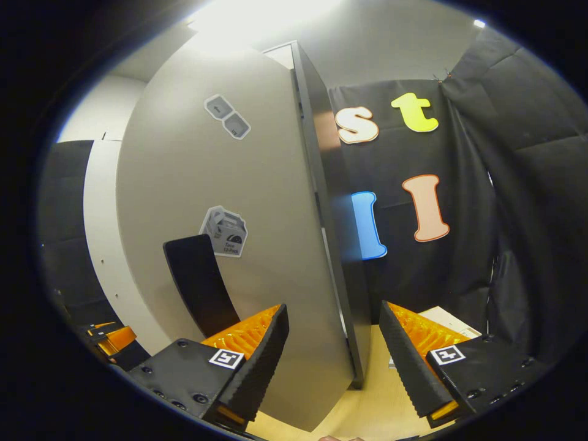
> Relative to the camera, is pixel (x=338, y=225) nearer than pixel (x=469, y=288)?
yes
> Range to pixel (x=383, y=138)? Use a full sentence.
The distance from the camera to pixel (x=383, y=138) comes out to 0.721 metres.
> Could you check if pixel (x=399, y=152) is closer to the camera than 1 metre?
yes
> dist pixel (x=366, y=189) to pixel (x=469, y=288)? Tell me briefly.
The 3D distance between pixel (x=366, y=189) and pixel (x=469, y=288) comes to 0.719 metres.
> Under 0.29 metres from the camera, pixel (x=441, y=110)?
no
